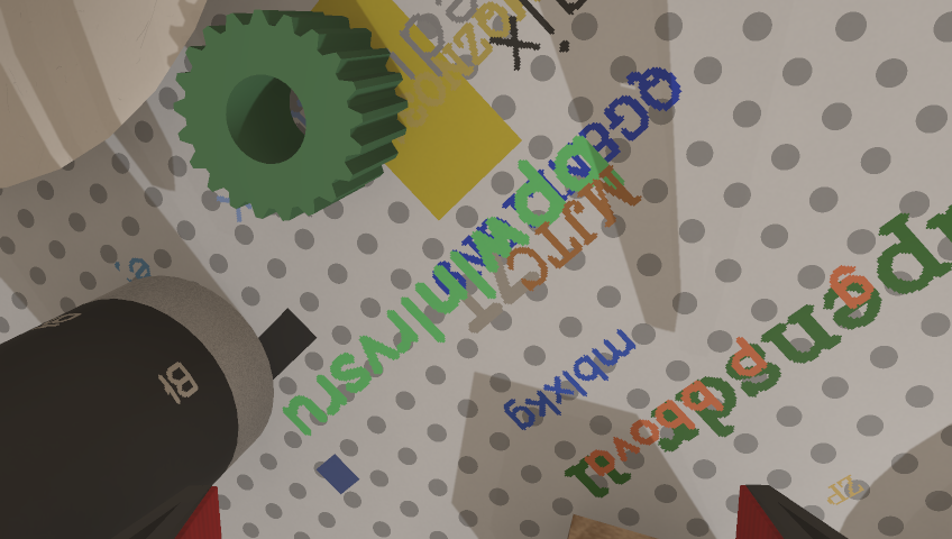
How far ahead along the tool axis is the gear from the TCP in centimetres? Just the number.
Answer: 2.8
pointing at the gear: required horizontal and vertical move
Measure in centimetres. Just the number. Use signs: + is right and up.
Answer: -4.0, +6.2
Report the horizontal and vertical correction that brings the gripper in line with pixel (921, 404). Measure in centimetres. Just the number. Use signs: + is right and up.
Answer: +8.0, +1.2
